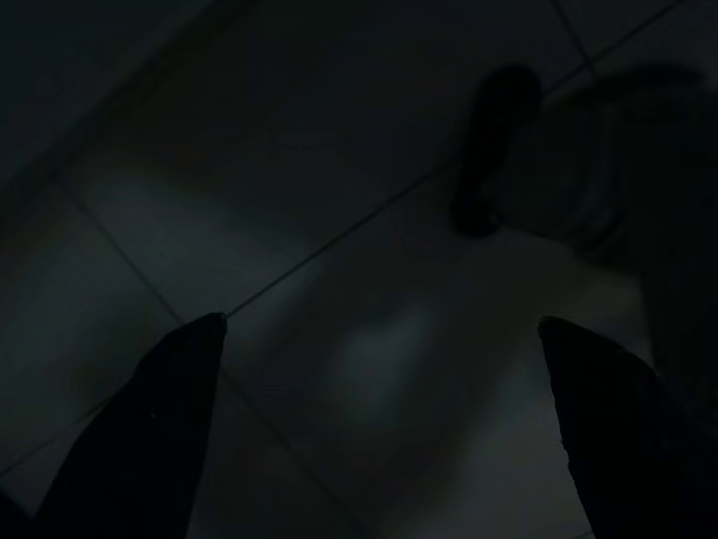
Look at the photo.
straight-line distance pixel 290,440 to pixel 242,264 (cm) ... 24
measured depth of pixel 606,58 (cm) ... 51
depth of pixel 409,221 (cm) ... 57
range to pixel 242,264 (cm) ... 62
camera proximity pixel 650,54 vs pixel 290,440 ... pixel 650,54
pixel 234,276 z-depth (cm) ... 62
